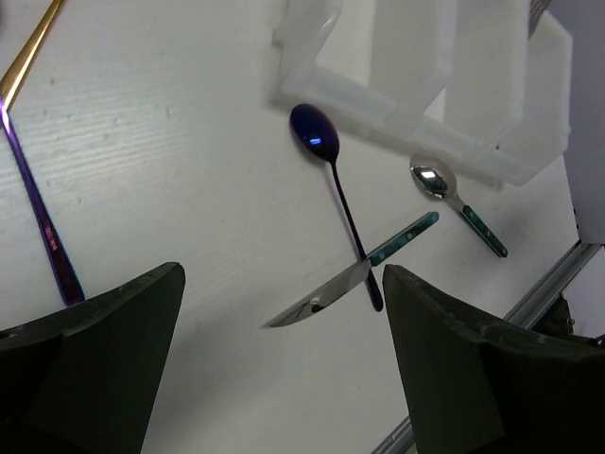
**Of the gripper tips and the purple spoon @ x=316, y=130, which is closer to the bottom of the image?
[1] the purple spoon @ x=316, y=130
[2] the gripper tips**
[2] the gripper tips

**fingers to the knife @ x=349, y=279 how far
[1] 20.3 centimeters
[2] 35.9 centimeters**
[1] 20.3 centimeters

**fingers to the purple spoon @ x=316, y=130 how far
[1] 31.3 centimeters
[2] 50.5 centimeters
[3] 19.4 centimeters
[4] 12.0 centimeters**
[3] 19.4 centimeters

